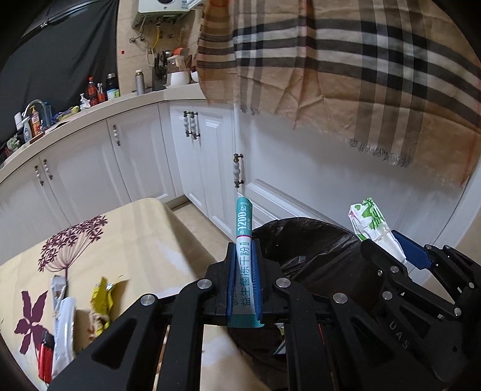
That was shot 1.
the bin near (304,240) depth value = 34.4 cm
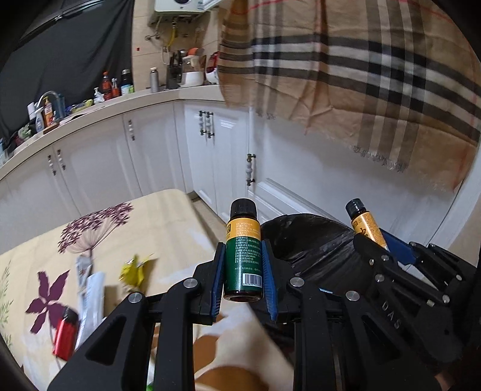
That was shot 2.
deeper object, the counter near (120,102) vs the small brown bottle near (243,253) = The counter
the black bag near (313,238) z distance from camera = 37.7 cm
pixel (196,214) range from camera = 26.9 cm
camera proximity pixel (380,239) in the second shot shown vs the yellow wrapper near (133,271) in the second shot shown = Pixel (380,239) in the second shot shown
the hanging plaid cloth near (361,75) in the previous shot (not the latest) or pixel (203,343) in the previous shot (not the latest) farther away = The hanging plaid cloth near (361,75) in the previous shot (not the latest)
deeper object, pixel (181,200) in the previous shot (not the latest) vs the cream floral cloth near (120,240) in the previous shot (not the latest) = Pixel (181,200) in the previous shot (not the latest)
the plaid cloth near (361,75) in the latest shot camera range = 19.8 cm
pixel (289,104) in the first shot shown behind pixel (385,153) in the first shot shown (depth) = 7.5 cm
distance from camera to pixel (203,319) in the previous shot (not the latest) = 6.4 cm
